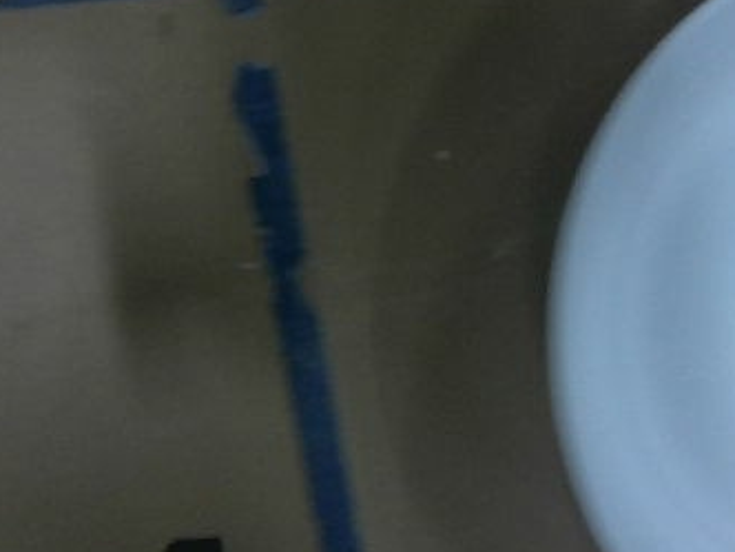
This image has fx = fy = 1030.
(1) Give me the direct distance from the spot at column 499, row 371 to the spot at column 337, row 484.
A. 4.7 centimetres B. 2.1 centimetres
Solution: A. 4.7 centimetres
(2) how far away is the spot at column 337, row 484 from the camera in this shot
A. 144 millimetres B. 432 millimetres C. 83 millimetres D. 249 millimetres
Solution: D. 249 millimetres
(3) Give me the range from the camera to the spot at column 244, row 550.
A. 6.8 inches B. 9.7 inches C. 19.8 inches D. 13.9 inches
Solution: B. 9.7 inches
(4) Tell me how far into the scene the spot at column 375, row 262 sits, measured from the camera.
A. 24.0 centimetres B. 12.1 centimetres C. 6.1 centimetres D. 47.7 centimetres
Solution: A. 24.0 centimetres
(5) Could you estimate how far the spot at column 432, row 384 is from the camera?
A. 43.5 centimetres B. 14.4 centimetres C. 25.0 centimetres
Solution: C. 25.0 centimetres
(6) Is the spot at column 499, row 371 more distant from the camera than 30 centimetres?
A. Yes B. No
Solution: B. No
